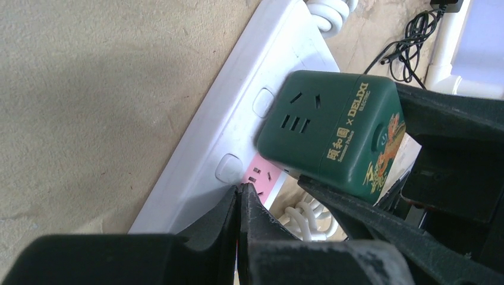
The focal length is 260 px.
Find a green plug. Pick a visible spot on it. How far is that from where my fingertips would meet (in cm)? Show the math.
Where the fingertips would meet: pixel (242, 186), depth: about 14.8 cm
Green plug: pixel (331, 135), depth: about 11.7 cm
Forward = object depth - fingertip depth = 11.7 - 14.8 = -3.1 cm
Right of the fingertips: about 4.2 cm
Down from the fingertips: about -2.9 cm
Total distance = sqrt(forward^2 + right^2 + down^2) = sqrt((-3.1)^2 + 4.2^2 + (-2.9)^2) = 6.0 cm
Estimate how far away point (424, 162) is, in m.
0.169
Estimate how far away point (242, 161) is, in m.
0.145
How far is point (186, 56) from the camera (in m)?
0.135
